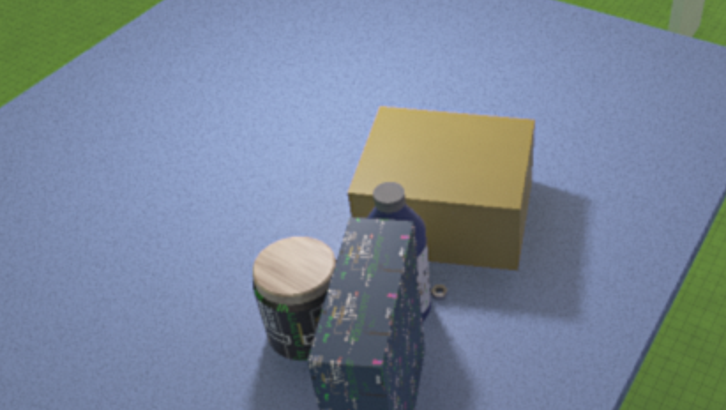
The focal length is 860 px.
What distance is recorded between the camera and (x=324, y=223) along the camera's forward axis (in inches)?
41.53

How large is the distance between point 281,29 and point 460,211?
579 mm

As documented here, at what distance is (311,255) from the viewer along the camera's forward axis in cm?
87.1

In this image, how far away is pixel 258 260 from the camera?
34.40 inches

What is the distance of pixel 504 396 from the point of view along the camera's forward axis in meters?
0.846

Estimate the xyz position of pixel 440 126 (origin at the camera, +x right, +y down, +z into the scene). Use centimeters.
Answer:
(9.1, -9.2, 101.4)

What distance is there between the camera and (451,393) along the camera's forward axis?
857 millimetres

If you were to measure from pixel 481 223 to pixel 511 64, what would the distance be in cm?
41.3

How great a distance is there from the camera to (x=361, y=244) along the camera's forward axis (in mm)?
753

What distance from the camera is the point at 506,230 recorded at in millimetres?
926

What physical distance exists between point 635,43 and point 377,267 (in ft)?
2.414

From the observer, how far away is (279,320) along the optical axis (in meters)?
0.861

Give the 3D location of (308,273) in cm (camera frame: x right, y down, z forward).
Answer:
(-5.2, 6.6, 85.4)
